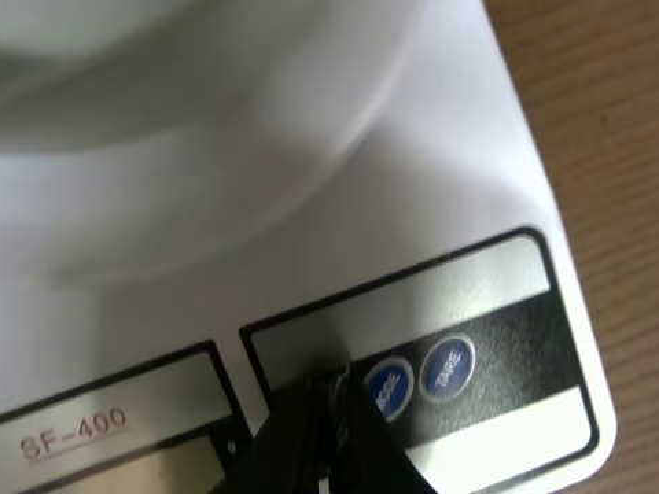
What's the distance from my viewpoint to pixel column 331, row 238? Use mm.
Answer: approximately 94 mm
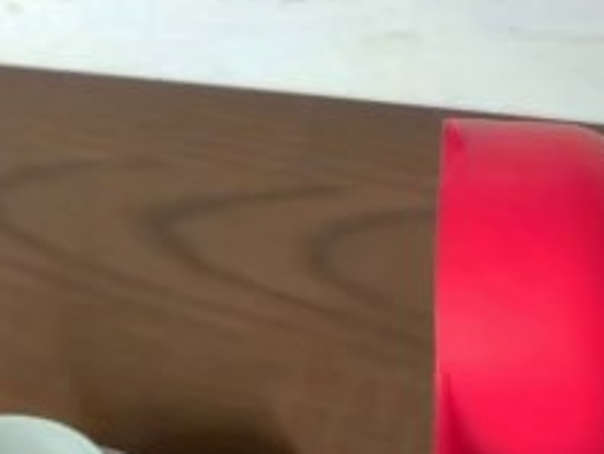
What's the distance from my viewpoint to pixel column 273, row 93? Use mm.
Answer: approximately 553 mm
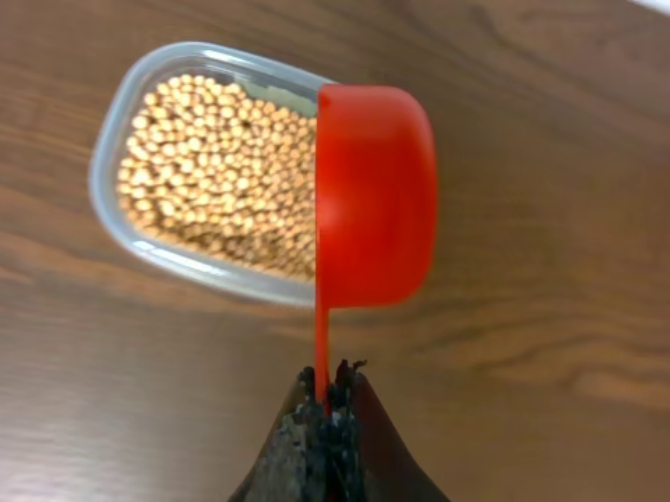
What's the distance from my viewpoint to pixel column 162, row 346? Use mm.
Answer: approximately 269 mm
